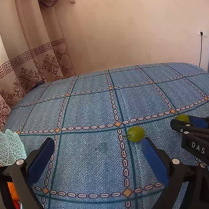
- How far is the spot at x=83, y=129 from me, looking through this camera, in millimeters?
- 212 millimeters
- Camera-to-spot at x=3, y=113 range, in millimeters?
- 281 millimeters
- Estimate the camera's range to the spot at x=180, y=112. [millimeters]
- 202 millimeters
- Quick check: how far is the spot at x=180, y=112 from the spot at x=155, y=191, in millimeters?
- 171 millimeters
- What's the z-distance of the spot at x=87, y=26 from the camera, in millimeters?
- 779 millimeters
